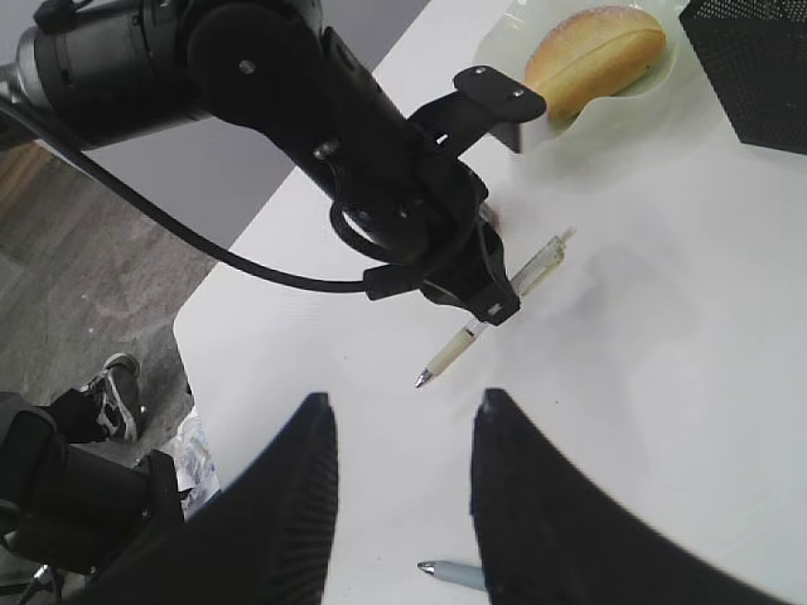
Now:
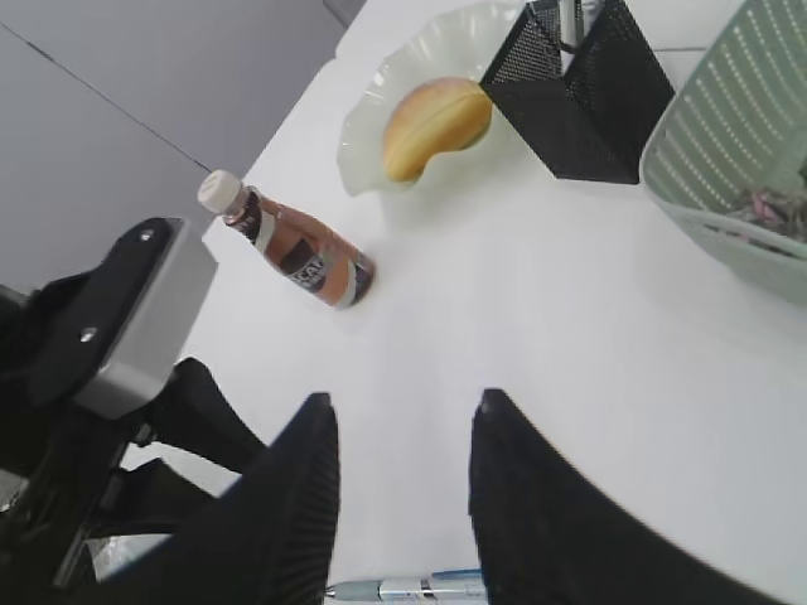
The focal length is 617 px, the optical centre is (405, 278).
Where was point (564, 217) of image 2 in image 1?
[747, 191]
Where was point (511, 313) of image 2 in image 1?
[666, 296]
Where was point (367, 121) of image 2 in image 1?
[504, 50]
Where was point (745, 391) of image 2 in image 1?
out of view
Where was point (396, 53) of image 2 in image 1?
out of view
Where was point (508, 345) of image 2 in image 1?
[660, 335]
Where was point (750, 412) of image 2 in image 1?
out of view
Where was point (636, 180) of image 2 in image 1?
out of view
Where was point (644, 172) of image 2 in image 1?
out of view
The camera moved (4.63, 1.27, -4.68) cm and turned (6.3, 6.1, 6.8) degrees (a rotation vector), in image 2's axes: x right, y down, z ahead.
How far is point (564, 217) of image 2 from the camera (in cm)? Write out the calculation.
In image 1: (747, 191)
Lens distortion: small
Corrected for the turn = (747, 191) rotated by (-6.3, -6.1, -6.8) degrees = (654, 228)
Shift in x = 654 - 564 = 90 px
Pixels from centre = 654 - 405 = 249 px
Depth = (focal length * move right - pixels from centre * move ahead) / shift = (617 * 4.63 - 249 * (-4.68)) / 90 = (2856.71 - (-1165.32)) / 90 = 4022.03 / 90 = 44.7 cm
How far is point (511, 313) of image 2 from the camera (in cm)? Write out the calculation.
In image 1: (666, 296)
Lens distortion: small
Corrected for the turn = (666, 296) rotated by (-6.3, -6.1, -6.8) degrees = (597, 336)
Shift in x = 597 - 511 = 86 px
Pixels from centre = 597 - 405 = 192 px
Depth = (focal length * move right - pixels from centre * move ahead) / shift = (617 * 4.63 - 192 * (-4.68)) / 86 = (2856.71 - (-898.56)) / 86 = 3755.27 / 86 = 43.7 cm
